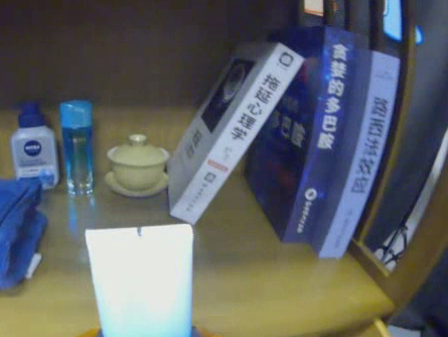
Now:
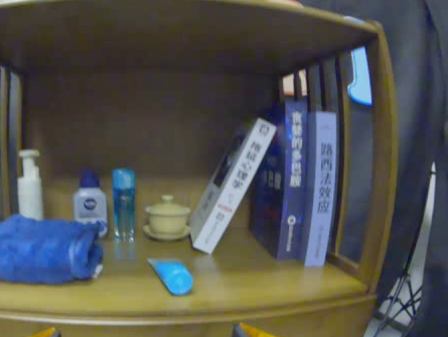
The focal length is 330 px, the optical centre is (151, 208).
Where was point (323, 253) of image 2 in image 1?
[345, 242]
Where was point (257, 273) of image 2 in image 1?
[254, 268]
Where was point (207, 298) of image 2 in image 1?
hidden
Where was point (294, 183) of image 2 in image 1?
[323, 143]
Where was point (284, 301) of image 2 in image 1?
[291, 330]
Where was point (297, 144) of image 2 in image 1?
[336, 90]
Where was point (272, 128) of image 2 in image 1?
[298, 59]
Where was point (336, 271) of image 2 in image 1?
[357, 271]
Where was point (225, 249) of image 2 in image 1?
[212, 217]
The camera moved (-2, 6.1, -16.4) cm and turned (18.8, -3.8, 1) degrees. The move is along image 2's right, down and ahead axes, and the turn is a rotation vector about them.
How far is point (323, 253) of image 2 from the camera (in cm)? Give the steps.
Match in image 1: (345, 242)
Lens distortion: too large to triangulate
Estimated depth: about 43.3 cm
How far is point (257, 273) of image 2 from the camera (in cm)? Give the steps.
Match in image 1: (254, 268)
Lens distortion: too large to triangulate
Estimated depth: about 42.9 cm
